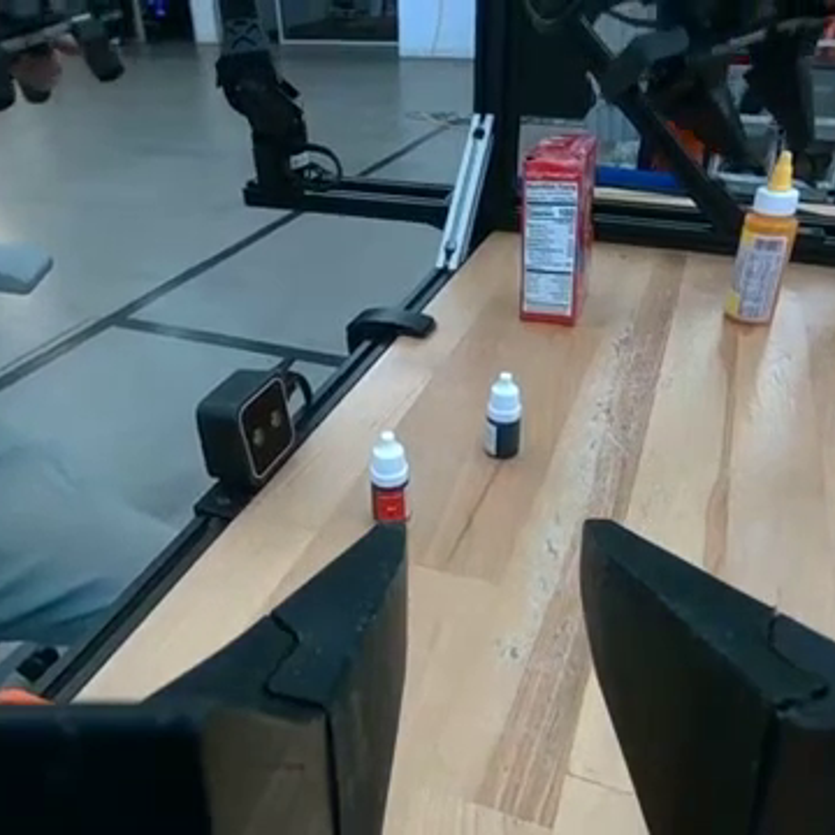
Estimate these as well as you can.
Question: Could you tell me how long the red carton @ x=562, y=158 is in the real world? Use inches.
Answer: ~5.0 inches

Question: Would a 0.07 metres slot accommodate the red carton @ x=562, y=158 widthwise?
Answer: Yep

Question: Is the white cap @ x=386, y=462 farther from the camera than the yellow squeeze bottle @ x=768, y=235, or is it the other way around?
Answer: The yellow squeeze bottle

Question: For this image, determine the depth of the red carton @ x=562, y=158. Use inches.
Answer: ~19.7 inches

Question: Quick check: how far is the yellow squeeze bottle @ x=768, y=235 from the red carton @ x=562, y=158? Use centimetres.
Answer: ~15.6 centimetres

